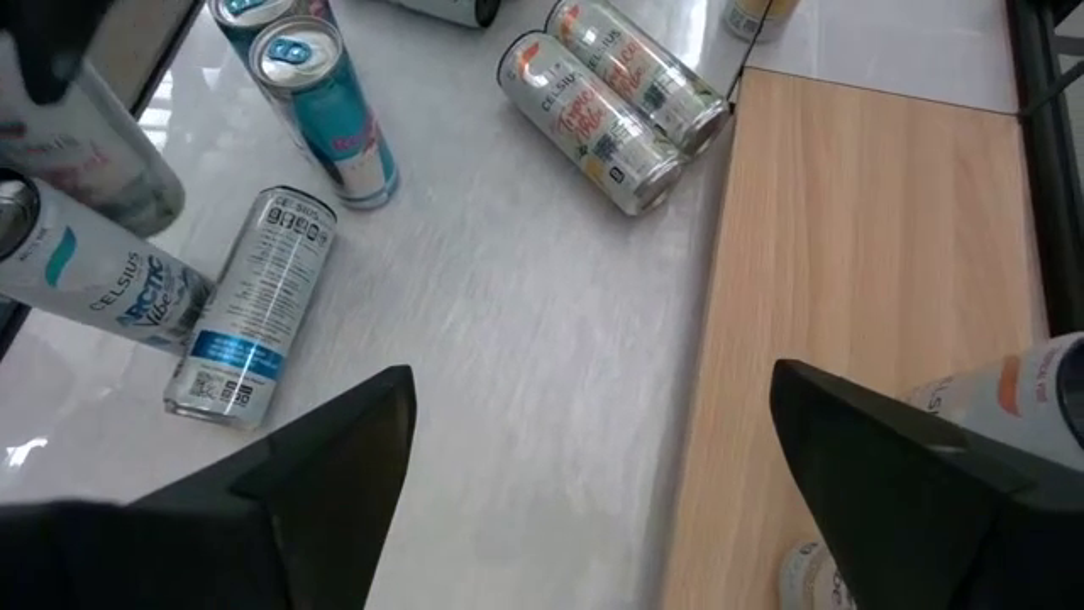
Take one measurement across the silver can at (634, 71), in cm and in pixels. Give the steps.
True size ≈ 4.4 cm
Edge pixels: (617, 91), (659, 44)
Size in pixels = sqrt((659 - 617)^2 + (91 - 44)^2) = 63 px
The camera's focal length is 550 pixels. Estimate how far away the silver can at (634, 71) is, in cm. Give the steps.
Distance from the camera = focal length * true size / size in pixels = 550 * 4.4 / 63 = 38.4 cm
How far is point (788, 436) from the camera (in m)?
0.101
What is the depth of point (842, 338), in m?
0.335
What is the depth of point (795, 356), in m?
0.331
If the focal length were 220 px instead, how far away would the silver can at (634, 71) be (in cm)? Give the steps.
Distance from the camera = focal length * true size / size in pixels = 220 * 4.4 / 63 = 15.4 cm
